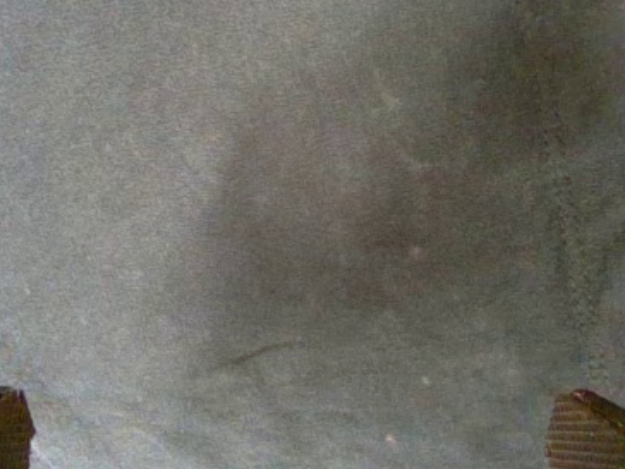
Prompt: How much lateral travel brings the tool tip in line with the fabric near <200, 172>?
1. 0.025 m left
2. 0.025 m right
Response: 1

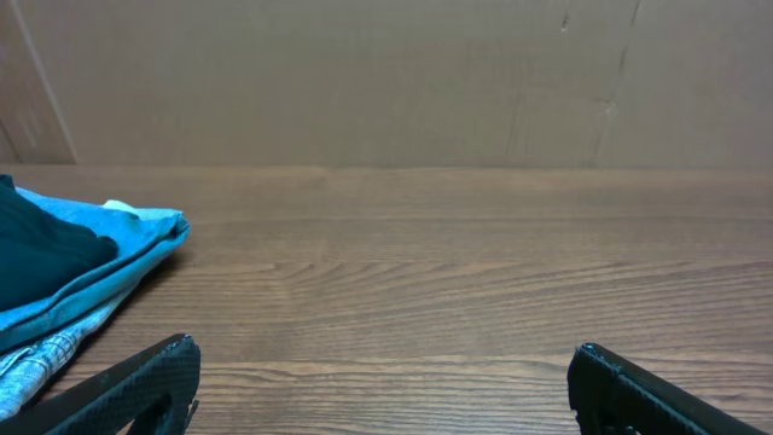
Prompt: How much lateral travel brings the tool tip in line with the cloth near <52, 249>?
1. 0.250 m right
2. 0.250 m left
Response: 2

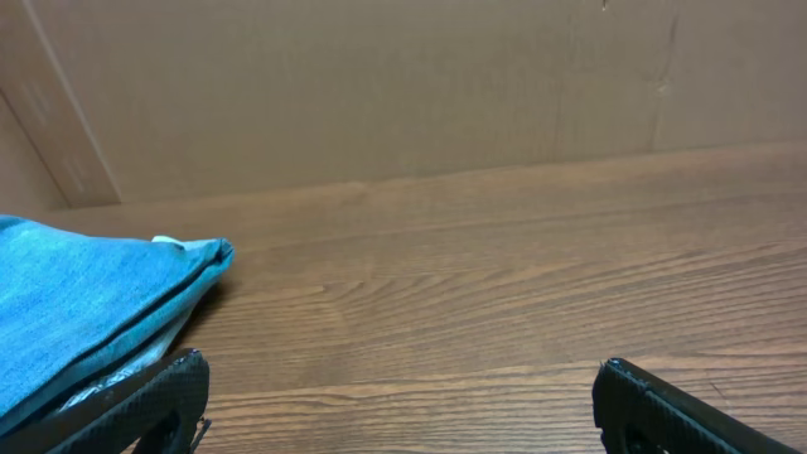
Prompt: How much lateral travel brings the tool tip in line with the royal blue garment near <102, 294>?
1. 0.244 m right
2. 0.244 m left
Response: 2

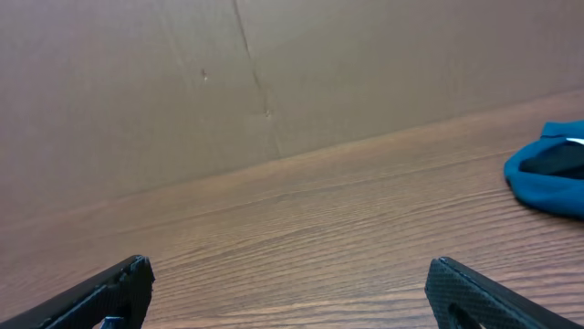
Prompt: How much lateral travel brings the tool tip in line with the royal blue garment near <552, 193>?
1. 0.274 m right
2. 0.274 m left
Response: 1

